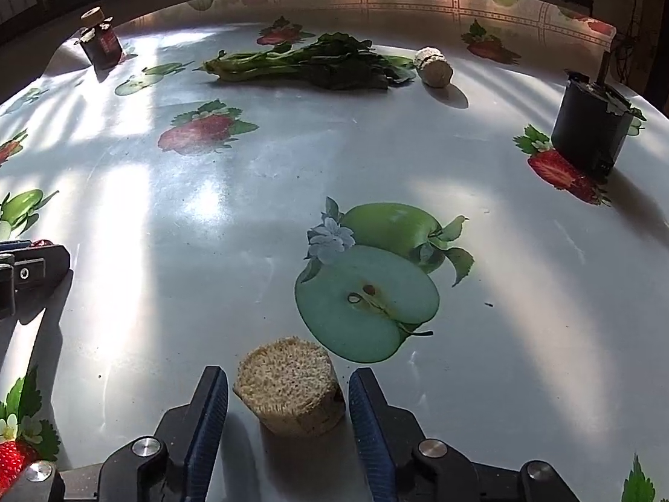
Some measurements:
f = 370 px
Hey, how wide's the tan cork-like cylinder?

2.8 centimetres

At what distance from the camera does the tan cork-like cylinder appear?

10.6 centimetres

